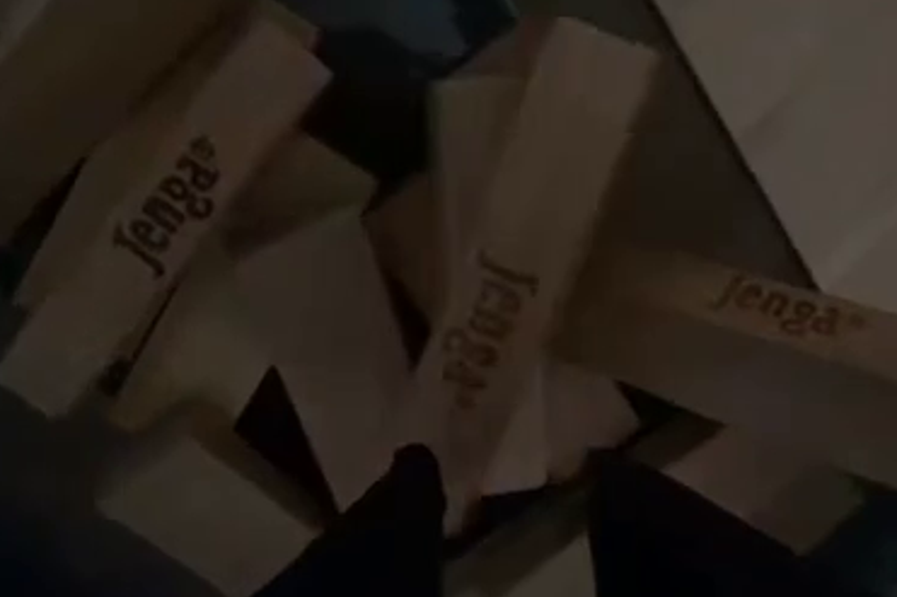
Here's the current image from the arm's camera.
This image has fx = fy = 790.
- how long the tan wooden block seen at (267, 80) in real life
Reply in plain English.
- Somewhere around 7.6cm.
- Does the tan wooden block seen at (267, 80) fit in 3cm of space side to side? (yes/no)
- yes
